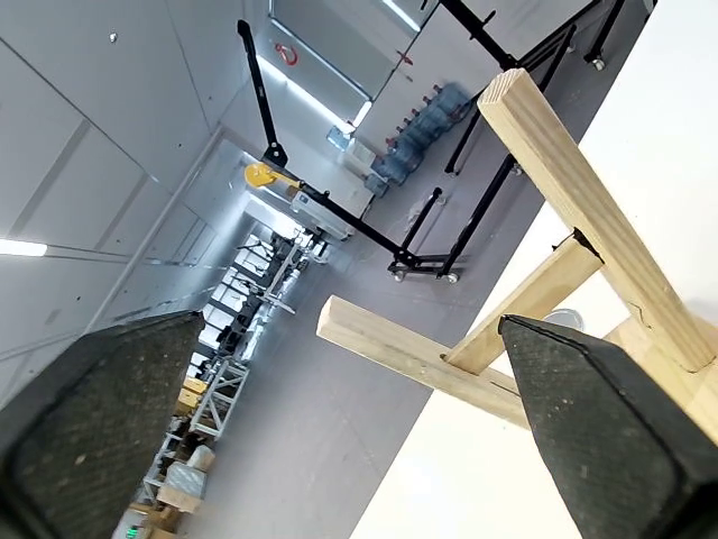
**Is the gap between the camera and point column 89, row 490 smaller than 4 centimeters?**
no

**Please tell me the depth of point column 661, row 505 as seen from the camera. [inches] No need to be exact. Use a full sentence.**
From the viewpoint of this photo, point column 661, row 505 is 2 inches away.

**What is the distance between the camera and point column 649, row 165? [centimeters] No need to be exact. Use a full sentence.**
In this image, the depth of point column 649, row 165 is roughly 36 centimeters.

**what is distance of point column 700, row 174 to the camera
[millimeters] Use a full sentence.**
The camera sees point column 700, row 174 at a depth of 308 millimeters.

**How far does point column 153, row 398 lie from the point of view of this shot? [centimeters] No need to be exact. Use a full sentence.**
Point column 153, row 398 appears at a camera distance of 8 centimeters.

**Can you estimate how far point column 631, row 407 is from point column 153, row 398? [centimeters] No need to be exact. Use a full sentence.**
The actual distance between point column 153, row 398 and point column 631, row 407 is close to 9 centimeters.

